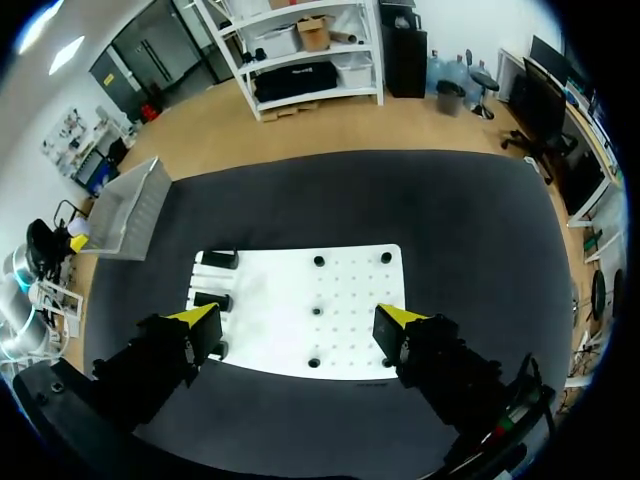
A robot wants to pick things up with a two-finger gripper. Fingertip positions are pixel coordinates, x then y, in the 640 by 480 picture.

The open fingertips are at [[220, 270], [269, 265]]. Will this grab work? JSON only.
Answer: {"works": false, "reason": "finger_hits_object"}

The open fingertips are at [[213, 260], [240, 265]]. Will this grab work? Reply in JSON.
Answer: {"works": false, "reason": "finger_hits_object"}

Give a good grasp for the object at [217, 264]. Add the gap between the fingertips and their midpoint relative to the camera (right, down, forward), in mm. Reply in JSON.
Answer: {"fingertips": [[222, 277], [224, 248]], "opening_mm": 44, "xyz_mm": [-117, 41, 283]}

